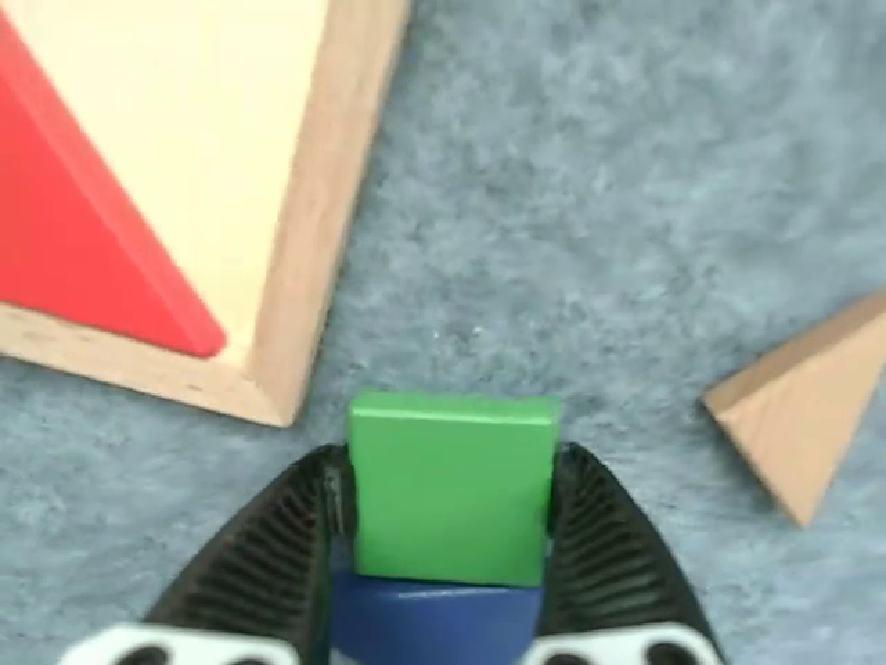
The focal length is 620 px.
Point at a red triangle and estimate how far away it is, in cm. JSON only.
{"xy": [85, 262], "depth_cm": 9.2}
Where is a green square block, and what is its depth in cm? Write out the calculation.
Pixel: (453, 471)
Opposite edges: (357, 485), (548, 493)
Apparent span = √((548 - 357)² + (493 - 485)²) = 191 px
Physical span ≈ 3.3 cm
Distance = focal length · physical span / apparent span = 620 · 3.3 / 191 = 10.7 cm
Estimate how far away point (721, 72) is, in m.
0.089
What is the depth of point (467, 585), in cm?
12.1
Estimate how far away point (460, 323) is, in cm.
10.6
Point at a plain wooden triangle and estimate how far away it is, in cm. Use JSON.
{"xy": [792, 409], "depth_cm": 10.3}
